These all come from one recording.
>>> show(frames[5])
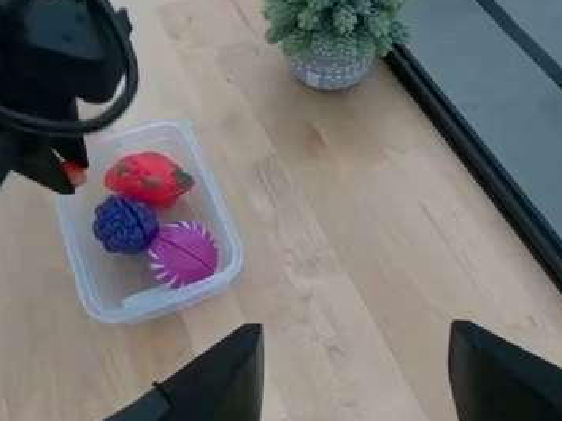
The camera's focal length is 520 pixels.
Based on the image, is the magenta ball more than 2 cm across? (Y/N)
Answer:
Y
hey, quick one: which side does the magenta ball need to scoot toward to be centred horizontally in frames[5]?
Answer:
right
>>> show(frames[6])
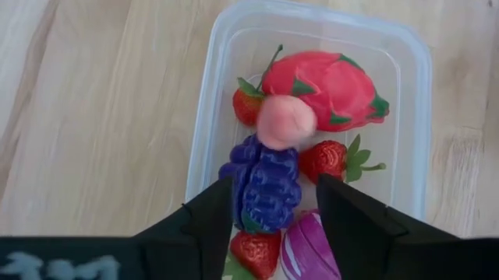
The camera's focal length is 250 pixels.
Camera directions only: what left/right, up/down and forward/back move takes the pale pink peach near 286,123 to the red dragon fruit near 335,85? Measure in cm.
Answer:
right: 2.8 cm; up: 2.1 cm; forward: 0.7 cm
